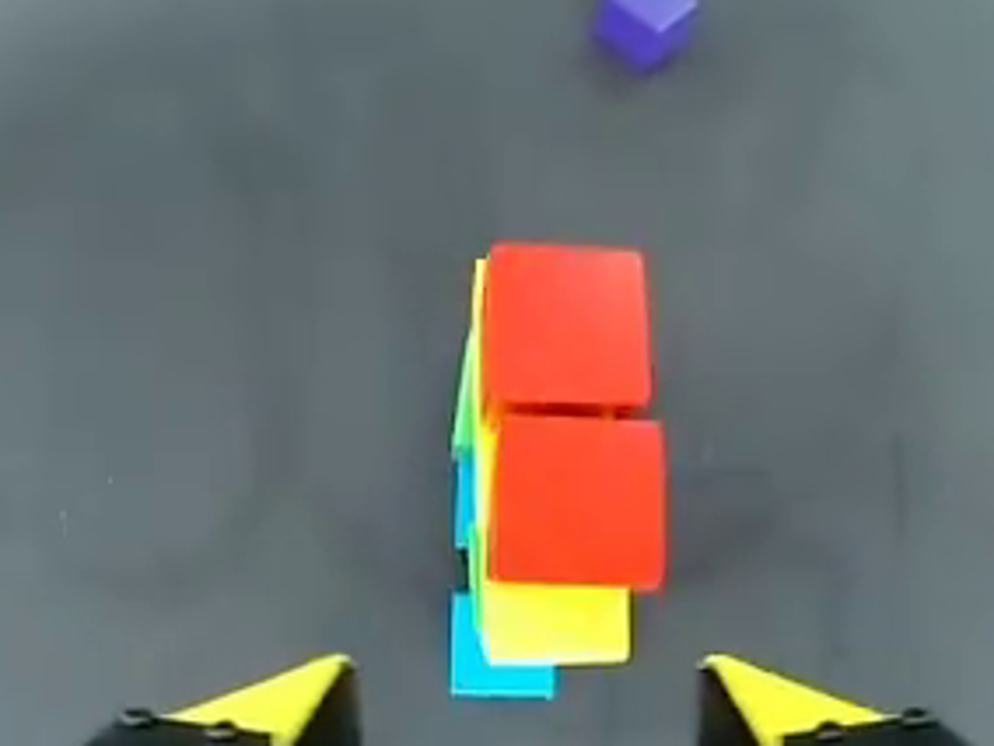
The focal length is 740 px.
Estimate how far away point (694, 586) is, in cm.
24.5
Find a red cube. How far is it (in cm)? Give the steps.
Position in the image: (575, 478)
Edge pixels: (490, 498), (661, 506)
Apparent size = √((661 − 490)² + (506 − 498)²) = 171 px
Physical size ≈ 3.0 cm
Distance from the camera = focal length × physical size ÷ apparent size = 740 × 3.0 ÷ 171 = 13.0 cm
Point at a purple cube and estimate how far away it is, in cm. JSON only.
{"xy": [645, 15], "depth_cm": 26.9}
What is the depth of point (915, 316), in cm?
28.3
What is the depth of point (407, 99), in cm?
27.8
